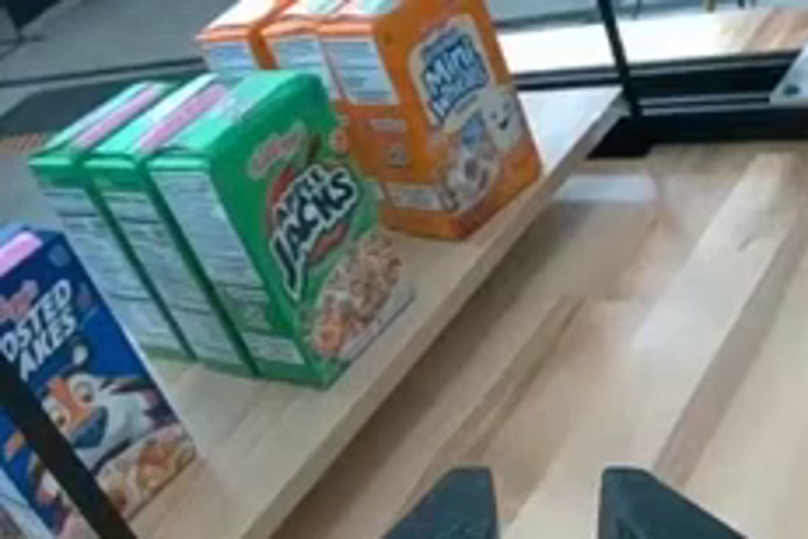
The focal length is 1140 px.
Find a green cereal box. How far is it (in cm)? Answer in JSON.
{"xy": [274, 204], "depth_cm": 47.7}
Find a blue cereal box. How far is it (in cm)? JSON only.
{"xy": [26, 295], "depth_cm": 43.5}
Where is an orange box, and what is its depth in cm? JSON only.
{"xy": [414, 57], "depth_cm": 52.7}
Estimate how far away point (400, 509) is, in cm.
49.8
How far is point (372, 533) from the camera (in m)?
0.492
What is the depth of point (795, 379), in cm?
47.4
